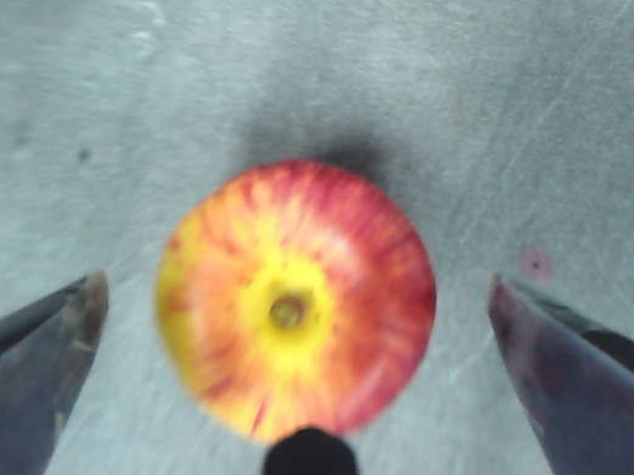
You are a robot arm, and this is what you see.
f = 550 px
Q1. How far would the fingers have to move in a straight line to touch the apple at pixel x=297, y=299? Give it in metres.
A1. 0.008

